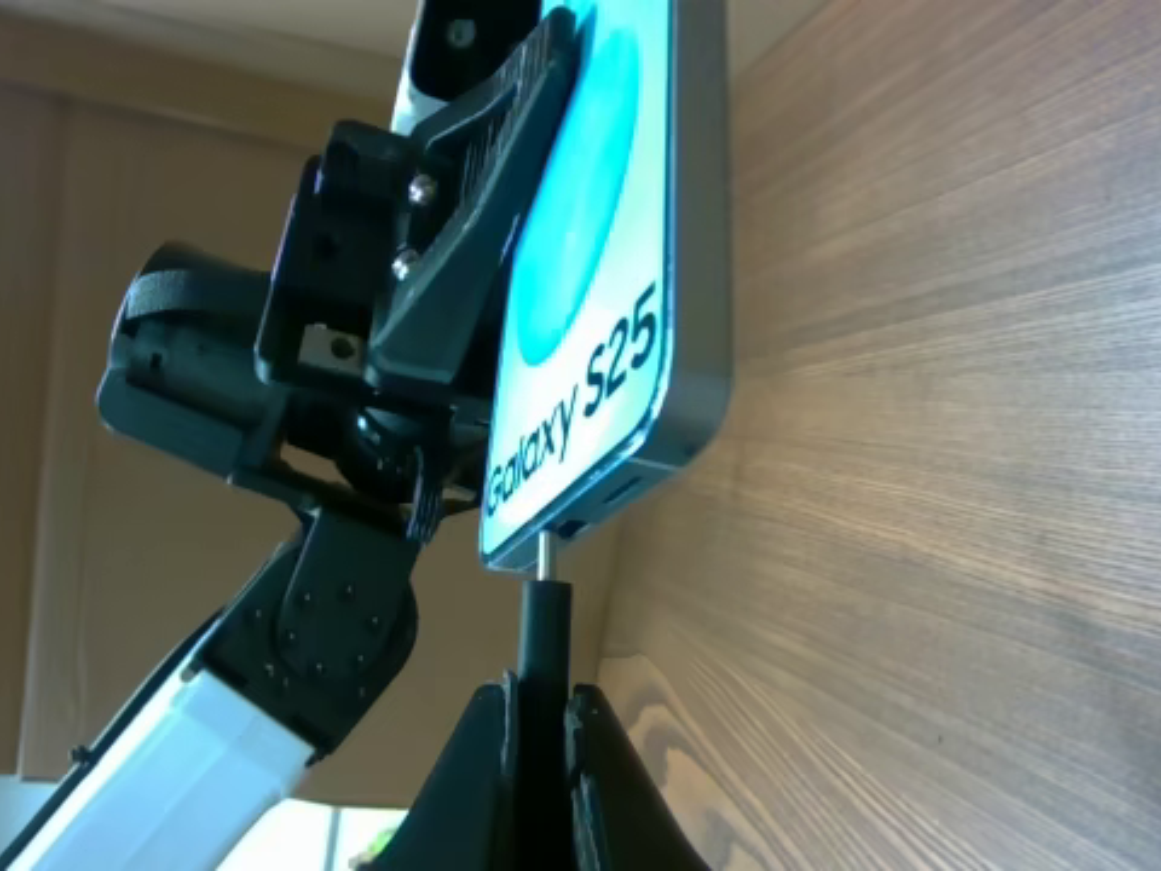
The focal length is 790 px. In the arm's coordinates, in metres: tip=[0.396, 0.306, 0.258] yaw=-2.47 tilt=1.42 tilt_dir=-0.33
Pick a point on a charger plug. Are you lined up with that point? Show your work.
Charger plug: pixel (543, 620)
Spot straight below the gripper: right of the picture
Gap right in the picture ≈ 0.009 m (measured parallel to the ground, though from here the point appears left of the landing spot)
Gap up in the picture ≈ 0.010 m
Picture right, in the arm's axes = (cos(yaw), sin(yaw)) = (cos(-2.47), sin(-2.47)) = (-0.783, -0.622)
Picture up, in the arm's axes = (-sin(yaw), cos(yaw)) = (0.622, -0.783)
Move = gap right × picture right + gap up × picture up = 0.009 × (-0.783, -0.622) + 0.010 × (0.622, -0.783) = (-0.001, -0.013) m
New position = tip + move = (0.396, 0.306) + (-0.001, -0.013) = (0.395, 0.293) m
Distance to move = √((-0.001)² + (-0.013)²) = 0.013 m
Lined up (within 0.02 m)? 0.013 < 0.02, so yes
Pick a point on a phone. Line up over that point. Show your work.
Phone: pixel (588, 315)
Spot straight below the gripper: right of the picture
Gap right in the picture ≈ 0.023 m (measured parallel to the ground, though from here the point appears left of the landing spot)
Gap up in the picture ≈ 0.045 m
Picture right, in the arm's axes = (cos(yaw), sin(yaw)) = (cos(-2.47), sin(-2.47)) = (-0.783, -0.622)
Picture up, in the arm's axes = (-sin(yaw), cos(yaw)) = (0.622, -0.783)
Move = gap right × picture right + gap up × picture up = 0.023 × (-0.783, -0.622) + 0.045 × (0.622, -0.783) = (0.010, -0.050) m
New position = tip + move = (0.396, 0.306) + (0.010, -0.050) = (0.406, 0.256) m
Distance to move = √(0.010² + (-0.050)²) = 0.051 m
Lined up to begin with (within 0.02 m)? 0.051 ≥ 0.02, so no
